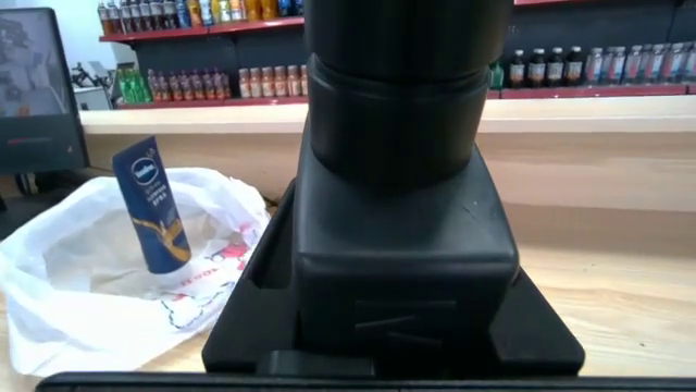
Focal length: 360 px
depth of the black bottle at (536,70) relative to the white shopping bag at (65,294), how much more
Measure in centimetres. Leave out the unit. 128.8
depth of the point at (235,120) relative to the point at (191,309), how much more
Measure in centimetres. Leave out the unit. 19.4
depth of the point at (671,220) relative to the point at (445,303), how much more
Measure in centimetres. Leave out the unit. 47.8
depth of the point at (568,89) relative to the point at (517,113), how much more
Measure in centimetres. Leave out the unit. 118.0
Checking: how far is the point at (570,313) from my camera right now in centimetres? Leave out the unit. 39.6
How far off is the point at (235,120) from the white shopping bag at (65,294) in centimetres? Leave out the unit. 33.3
